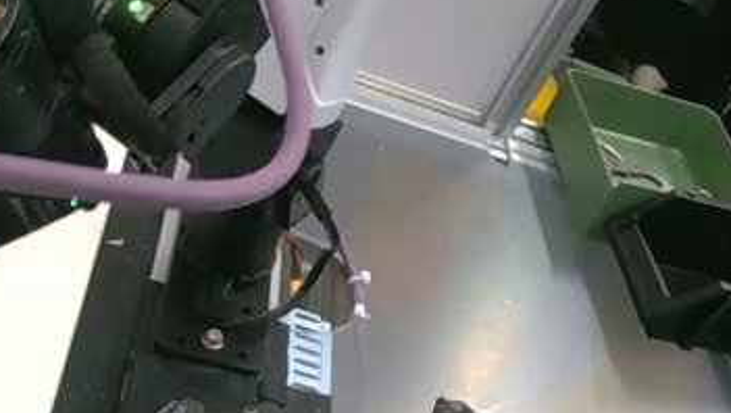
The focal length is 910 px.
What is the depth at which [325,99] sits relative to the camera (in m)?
0.514

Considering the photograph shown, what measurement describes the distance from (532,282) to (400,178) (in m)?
0.147

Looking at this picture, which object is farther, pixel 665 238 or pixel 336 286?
pixel 665 238

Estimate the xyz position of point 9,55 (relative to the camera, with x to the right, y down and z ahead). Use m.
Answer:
(-0.104, -0.044, 0.266)

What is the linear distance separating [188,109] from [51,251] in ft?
0.953

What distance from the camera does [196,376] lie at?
547mm

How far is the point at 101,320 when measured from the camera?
551mm

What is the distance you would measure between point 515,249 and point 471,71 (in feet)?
0.659

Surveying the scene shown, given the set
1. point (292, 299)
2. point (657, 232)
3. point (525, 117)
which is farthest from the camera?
point (525, 117)

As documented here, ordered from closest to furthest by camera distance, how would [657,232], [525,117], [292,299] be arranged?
[292,299] < [657,232] < [525,117]

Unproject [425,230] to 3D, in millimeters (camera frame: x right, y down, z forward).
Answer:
(50, 22, 768)

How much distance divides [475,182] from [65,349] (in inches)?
17.71

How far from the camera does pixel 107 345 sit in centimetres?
54.0

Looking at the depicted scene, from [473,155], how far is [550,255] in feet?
0.444

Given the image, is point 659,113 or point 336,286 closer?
point 336,286

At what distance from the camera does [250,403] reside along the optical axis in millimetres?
548

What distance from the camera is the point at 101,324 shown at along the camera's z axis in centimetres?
54.9

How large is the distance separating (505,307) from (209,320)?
263 mm

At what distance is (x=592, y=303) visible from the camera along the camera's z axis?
78.8cm

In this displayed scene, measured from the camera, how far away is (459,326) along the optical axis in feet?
2.268

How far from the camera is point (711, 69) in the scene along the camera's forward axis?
2582mm

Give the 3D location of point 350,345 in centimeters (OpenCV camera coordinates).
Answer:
(-1.1, 9.8, 62.9)
